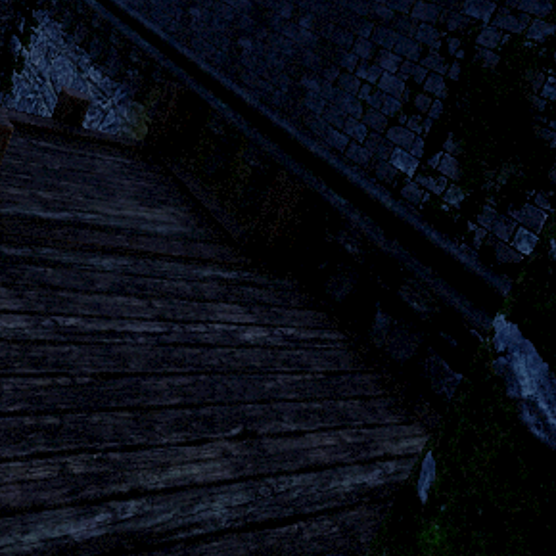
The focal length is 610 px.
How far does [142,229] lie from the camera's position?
6679 mm

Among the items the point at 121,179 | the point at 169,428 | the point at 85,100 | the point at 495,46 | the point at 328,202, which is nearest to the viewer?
the point at 169,428

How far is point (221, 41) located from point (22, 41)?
10.0 metres

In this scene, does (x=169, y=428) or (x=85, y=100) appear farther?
(x=85, y=100)

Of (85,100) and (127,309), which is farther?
(85,100)

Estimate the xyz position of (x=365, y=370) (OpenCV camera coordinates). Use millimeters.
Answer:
(830, 810, 5719)

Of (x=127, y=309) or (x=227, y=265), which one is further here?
(x=227, y=265)

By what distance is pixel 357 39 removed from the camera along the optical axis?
19.4 feet

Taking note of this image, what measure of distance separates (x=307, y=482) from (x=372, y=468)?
0.59 meters

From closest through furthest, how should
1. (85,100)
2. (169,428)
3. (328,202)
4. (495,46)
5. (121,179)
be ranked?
(169,428) < (495,46) < (328,202) < (121,179) < (85,100)

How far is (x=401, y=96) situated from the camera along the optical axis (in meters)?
5.43

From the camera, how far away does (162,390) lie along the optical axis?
4.45 m

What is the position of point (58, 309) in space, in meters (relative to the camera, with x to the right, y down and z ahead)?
(-1.51, 0.17, 4.81)

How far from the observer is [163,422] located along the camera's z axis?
419 centimetres

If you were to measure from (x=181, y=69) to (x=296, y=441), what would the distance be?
6.23m

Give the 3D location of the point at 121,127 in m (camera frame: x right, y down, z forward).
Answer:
(-2.65, -2.70, 11.05)

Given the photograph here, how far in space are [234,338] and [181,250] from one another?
142 cm

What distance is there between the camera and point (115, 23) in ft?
34.8

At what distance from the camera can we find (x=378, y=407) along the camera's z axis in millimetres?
5246

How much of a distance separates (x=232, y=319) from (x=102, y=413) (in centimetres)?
173

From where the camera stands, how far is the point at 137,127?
34.8 ft

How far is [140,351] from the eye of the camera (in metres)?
4.73

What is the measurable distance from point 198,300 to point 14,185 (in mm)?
2299
